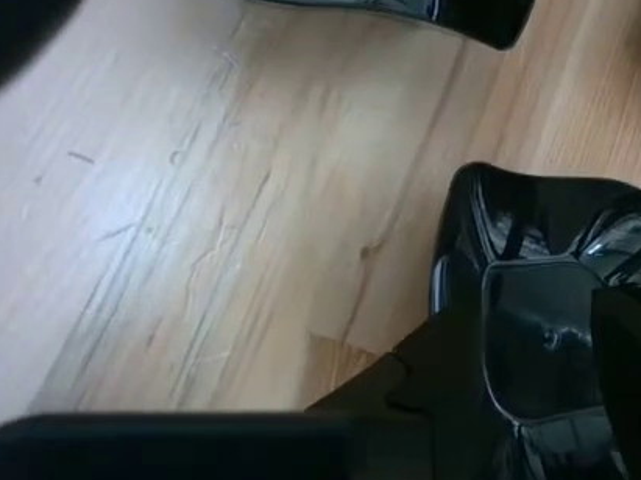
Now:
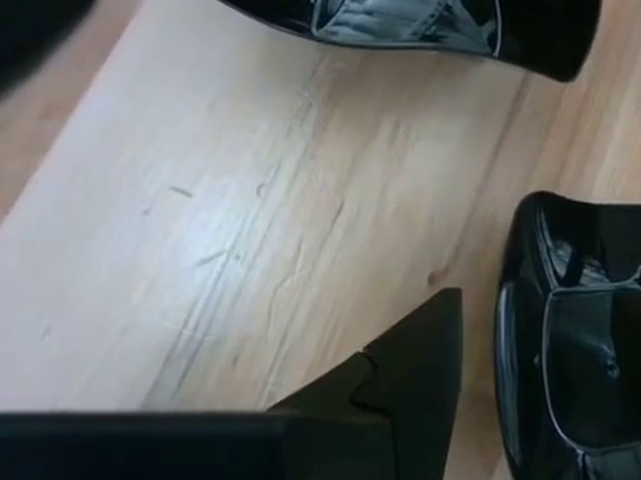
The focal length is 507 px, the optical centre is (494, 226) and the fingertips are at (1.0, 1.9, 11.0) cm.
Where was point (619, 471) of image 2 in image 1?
[554, 440]
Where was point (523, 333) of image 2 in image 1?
[457, 306]
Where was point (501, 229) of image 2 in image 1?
[436, 202]
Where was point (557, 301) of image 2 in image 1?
[495, 275]
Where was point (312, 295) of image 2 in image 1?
[236, 270]
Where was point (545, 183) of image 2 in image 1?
[482, 154]
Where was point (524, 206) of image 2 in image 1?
[461, 178]
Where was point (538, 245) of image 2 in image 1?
[475, 218]
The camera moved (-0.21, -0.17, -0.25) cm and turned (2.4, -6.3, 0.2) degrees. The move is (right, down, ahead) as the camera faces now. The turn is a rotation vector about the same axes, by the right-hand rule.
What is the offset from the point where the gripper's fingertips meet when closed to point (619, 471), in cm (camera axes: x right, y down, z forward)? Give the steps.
In image 1: (554, 440)
Lens distortion: small
Corrected for the turn = (554, 440) rotated by (-2.4, 6.3, -0.2) degrees = (614, 470)
Shift in x = 614 - 619 = -5 px, too small to triangulate
Estimated depth ≈ 11.9 cm
Right of the camera = (x - centre x) · depth / focal length = (619 - 494) · 11.9 / 507 = 2.9 cm
Down from the camera = (y - centre y) · depth / focal length = (471 - 226) · 11.9 / 507 = 5.8 cm
From the fingertips = (right, down, depth) - fingertips = (2.9, 5.8, 11.9) - (1.0, 1.9, 11.0) = (1.9, 3.9, 0.9) cm
Between the fingers? no
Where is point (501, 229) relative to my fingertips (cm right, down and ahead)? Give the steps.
In image 1: (436, 202)
Lens distortion: small
Corrected for the turn = (436, 202) rotated by (-2.4, 6.3, -0.2) degrees = (492, 223)
Shift in x = 492 - 501 = -9 px, too small to triangulate
Estimated depth ≈ 15.0 cm
Right of the camera = (x - centre x) · depth / focal length = (501 - 494) · 15.0 / 507 = 0.2 cm
Down from the camera = (y - centre y) · depth / focal length = (229 - 226) · 15.0 / 507 = 0.1 cm
From the fingertips = (right, down, depth) - fingertips = (0.2, 0.1, 15.0) - (1.0, 1.9, 11.0) = (-0.8, -1.8, 4.0) cm
Between the fingers? no
